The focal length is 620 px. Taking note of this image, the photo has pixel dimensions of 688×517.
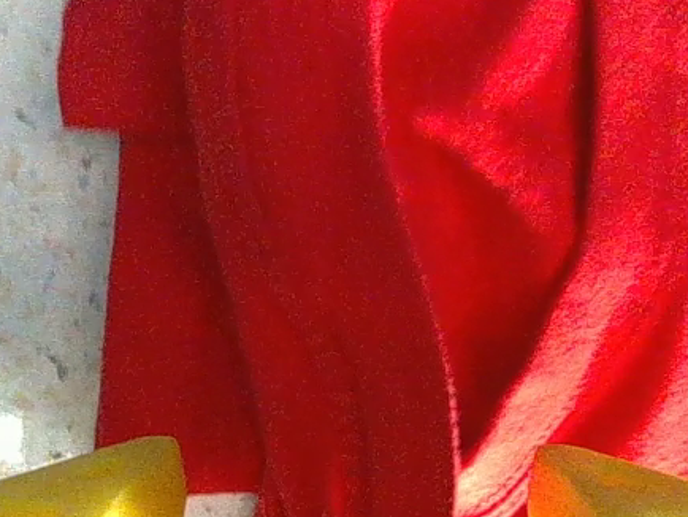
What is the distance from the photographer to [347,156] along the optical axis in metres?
0.09

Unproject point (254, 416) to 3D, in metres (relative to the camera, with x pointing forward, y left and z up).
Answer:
(0.124, 0.018, -0.031)

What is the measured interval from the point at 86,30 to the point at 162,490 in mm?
76

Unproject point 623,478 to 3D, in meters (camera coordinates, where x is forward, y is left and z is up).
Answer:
(0.077, -0.035, -0.028)

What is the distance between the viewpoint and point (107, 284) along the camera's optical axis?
0.12 m

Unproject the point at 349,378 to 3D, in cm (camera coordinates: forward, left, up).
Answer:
(10.0, -0.1, -1.9)

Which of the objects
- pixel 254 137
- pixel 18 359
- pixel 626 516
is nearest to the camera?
pixel 626 516

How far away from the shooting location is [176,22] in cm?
10.5

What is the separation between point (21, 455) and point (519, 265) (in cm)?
9.9

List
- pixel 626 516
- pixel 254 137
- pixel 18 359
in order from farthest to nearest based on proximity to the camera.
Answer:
1. pixel 18 359
2. pixel 254 137
3. pixel 626 516

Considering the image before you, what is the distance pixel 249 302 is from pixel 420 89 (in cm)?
4.5

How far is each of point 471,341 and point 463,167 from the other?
0.102 ft

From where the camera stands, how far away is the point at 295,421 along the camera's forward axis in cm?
10.9

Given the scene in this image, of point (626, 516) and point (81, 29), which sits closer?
point (626, 516)

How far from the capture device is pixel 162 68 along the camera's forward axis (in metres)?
0.11

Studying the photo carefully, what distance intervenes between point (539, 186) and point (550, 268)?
1.4cm

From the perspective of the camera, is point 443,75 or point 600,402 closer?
point 443,75

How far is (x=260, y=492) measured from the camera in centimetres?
12.9

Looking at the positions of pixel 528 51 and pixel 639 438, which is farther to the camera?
pixel 639 438

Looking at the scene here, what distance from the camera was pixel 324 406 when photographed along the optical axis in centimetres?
10.5

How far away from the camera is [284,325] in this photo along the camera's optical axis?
4.07 inches

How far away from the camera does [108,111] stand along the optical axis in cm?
10.7

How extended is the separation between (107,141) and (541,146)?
76 mm
